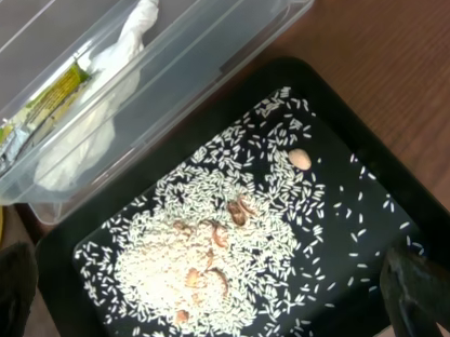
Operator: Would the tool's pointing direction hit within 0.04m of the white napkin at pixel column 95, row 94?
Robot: Nope
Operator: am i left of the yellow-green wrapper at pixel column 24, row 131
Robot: Nope
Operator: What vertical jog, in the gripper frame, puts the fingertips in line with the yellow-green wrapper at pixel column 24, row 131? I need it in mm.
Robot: Down 25mm
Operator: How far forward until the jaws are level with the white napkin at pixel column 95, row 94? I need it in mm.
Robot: Approximately 146mm
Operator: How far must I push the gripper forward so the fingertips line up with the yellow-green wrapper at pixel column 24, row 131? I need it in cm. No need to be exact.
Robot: Approximately 16cm
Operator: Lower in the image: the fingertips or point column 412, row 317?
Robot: Point column 412, row 317
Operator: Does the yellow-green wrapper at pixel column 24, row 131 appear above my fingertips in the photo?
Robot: Yep
